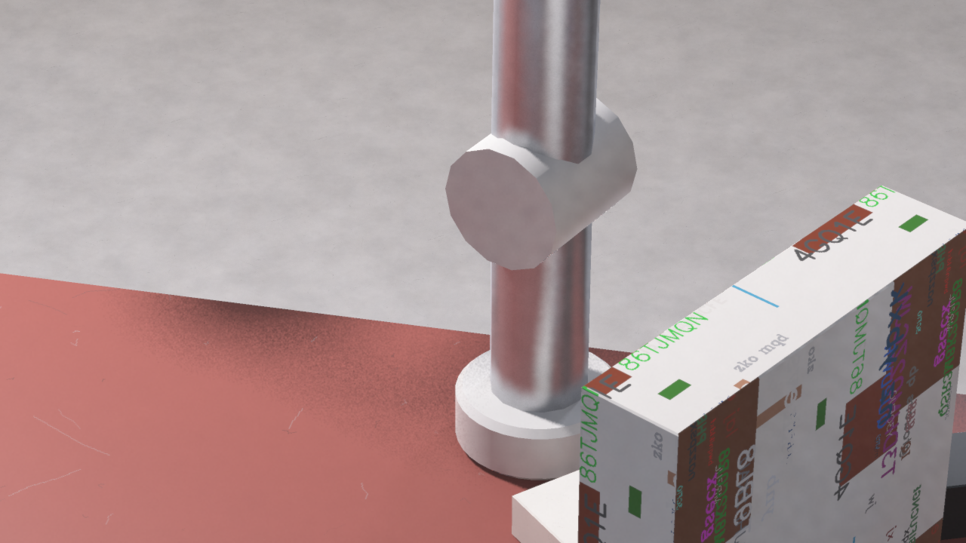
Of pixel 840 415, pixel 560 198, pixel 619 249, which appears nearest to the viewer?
pixel 840 415

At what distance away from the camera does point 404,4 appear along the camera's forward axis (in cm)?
409.5

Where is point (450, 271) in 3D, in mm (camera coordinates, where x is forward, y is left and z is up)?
(3542, 39, 0)

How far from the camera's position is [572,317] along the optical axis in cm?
162.1

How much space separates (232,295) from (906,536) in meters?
2.171

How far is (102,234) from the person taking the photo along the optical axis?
3.609 meters

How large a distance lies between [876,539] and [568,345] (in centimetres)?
30.9

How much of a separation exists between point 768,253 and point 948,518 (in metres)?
1.983

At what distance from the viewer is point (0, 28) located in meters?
4.036

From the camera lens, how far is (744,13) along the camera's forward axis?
4.075 meters

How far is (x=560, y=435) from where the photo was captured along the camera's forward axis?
163.5 cm

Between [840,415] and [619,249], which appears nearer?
[840,415]

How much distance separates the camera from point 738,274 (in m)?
3.537

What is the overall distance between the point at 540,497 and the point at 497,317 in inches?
4.08

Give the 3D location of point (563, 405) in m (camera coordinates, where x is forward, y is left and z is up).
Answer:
(1.649, -0.044, -0.074)

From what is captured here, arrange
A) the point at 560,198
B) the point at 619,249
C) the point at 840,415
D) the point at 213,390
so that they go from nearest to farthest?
the point at 840,415, the point at 560,198, the point at 213,390, the point at 619,249

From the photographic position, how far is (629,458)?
121.4cm

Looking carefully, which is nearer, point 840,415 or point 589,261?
point 840,415

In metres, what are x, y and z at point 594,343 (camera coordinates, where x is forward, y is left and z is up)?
(3.418, -0.127, -0.082)

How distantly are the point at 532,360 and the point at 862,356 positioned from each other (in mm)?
372

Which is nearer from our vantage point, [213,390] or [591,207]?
[591,207]

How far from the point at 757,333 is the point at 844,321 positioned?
0.130 ft

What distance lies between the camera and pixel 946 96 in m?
3.888
